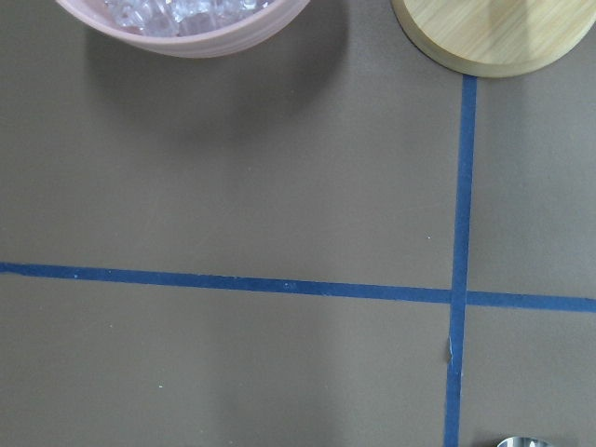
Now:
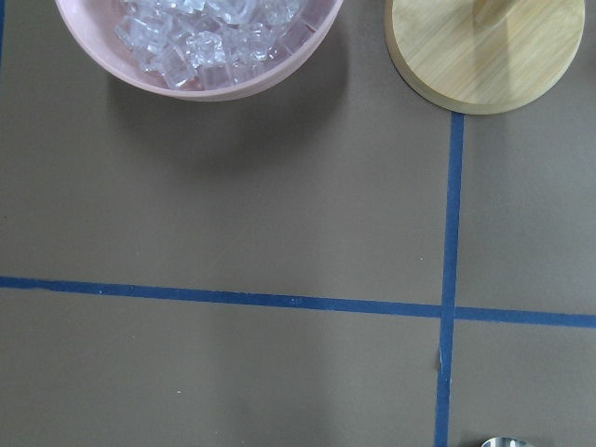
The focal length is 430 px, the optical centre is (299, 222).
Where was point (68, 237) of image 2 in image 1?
[40, 216]
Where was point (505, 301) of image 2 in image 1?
[523, 284]
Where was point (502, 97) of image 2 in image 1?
[520, 56]
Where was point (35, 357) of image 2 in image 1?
[5, 347]
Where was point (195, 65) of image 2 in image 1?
[177, 19]
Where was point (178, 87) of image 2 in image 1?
[157, 42]
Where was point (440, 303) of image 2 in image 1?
[449, 287]
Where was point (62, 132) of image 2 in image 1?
[35, 101]
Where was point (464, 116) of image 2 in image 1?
[477, 80]
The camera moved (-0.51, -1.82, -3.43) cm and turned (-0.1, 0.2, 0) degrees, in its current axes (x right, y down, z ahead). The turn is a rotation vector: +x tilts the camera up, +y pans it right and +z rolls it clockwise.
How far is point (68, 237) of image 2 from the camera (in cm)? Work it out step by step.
Match in image 1: (40, 216)
Lens distortion: small
Without the rotation = (40, 216) rotated by (0.1, -0.2, 0) degrees = (38, 215)
Disparity in x = 38 − 68 = -30 px
Pixels from centre = 38 − 299 = -261 px
Depth = (focal length × move right − pixels from centre × move ahead) ÷ disparity = (430 × (-0.51) − (-261) × (-3.43)) ÷ (-30) = (-219.3 − 895.23) ÷ (-30) = -1114.53 ÷ (-30) = 37.2 cm
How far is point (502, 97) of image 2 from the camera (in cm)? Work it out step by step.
Match in image 1: (520, 56)
Lens distortion: small
Without the rotation = (520, 56) rotated by (0.1, -0.2, 0) degrees = (518, 55)
Disparity in y = 55 − 97 = -42 px
Pixels from centre = 55 − 222 = -167 px
Depth = (focal length × move down − pixels from centre × move ahead) ÷ disparity = (430 × (-1.82) − (-167) × (-3.43)) ÷ (-42) = (-782.6 − 572.81) ÷ (-42) = -1355.41 ÷ (-42) = 32.3 cm
